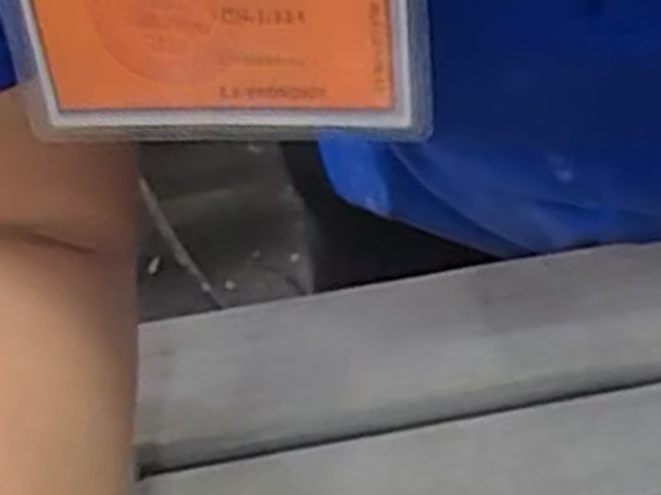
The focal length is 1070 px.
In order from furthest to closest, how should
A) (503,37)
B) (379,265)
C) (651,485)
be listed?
(379,265), (651,485), (503,37)

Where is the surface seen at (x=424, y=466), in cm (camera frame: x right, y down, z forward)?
(3.5, 8.1, 40.5)

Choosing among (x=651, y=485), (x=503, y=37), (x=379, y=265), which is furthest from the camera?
(x=379, y=265)

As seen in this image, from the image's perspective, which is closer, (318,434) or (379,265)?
(318,434)

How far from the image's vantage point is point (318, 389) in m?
0.432

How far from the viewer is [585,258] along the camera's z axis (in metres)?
0.477

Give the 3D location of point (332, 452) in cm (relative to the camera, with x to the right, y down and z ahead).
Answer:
(0.1, 7.7, 41.1)

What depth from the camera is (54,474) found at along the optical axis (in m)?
0.321

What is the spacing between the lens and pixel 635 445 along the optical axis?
0.403m

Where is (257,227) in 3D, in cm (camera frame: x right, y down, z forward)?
(-10.9, -3.1, 161.5)

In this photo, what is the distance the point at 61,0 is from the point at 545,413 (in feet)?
0.828

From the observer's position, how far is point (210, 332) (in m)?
0.461

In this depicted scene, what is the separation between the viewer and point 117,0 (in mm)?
250

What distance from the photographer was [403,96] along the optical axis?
253 millimetres

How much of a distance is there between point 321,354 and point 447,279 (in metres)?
0.067

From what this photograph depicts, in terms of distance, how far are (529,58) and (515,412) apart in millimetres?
188

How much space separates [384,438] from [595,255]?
0.442 ft

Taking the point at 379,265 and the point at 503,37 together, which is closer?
the point at 503,37

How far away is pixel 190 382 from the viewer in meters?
0.442

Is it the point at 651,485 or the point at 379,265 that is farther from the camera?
the point at 379,265

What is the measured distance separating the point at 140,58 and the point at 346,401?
205 millimetres

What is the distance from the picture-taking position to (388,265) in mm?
658

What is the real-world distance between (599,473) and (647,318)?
80 millimetres
